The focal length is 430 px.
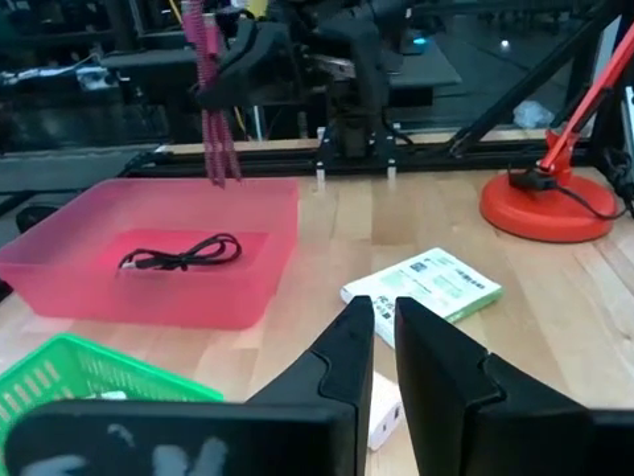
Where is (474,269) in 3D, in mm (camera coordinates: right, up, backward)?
(160, -32, -426)

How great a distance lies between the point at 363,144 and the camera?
25.53 inches

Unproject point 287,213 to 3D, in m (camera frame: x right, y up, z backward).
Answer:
(-0.030, 0.025, -0.445)

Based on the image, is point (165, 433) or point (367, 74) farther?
point (367, 74)

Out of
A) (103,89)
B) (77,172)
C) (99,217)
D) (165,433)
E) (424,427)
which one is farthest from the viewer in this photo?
(77,172)

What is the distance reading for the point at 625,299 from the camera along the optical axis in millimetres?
369

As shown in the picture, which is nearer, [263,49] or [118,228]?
[263,49]

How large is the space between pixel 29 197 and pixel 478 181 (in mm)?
2939

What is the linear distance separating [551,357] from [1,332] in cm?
48.3

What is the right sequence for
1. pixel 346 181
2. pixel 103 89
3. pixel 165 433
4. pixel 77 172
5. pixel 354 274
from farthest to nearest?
pixel 77 172, pixel 103 89, pixel 346 181, pixel 354 274, pixel 165 433

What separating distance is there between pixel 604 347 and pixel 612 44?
1.419 feet

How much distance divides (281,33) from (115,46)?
2.864ft

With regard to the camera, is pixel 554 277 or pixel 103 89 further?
pixel 103 89

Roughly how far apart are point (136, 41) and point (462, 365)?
114.7 cm

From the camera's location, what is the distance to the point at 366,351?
3.04 inches

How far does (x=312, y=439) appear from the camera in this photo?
3.8 cm

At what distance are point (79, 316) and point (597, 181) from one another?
636 millimetres

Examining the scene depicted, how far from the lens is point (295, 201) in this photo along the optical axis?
0.472 metres

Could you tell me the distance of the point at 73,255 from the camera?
47.6cm

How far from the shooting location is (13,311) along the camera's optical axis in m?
0.433

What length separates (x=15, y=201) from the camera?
2676mm

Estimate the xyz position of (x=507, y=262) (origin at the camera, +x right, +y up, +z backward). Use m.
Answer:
(0.196, -0.025, -0.430)

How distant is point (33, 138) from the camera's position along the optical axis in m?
3.336
